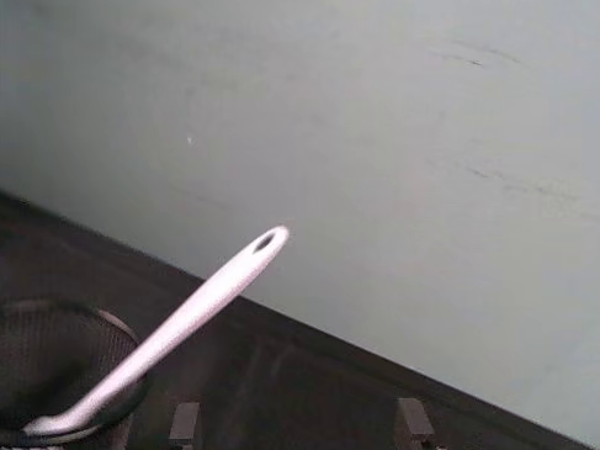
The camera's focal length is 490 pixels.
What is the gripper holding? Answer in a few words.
Nothing, it's empty.

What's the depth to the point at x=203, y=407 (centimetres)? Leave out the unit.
34.4

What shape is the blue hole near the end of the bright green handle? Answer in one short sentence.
The handle is actually white or pale pink, not green, and its hole is a dark elongated oval.

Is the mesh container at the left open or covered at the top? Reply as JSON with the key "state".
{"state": "open"}

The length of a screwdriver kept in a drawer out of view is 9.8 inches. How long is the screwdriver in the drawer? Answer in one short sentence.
The screwdriver is 9.8 inches long.

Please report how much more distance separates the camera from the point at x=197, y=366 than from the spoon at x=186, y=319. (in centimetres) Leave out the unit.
17.1

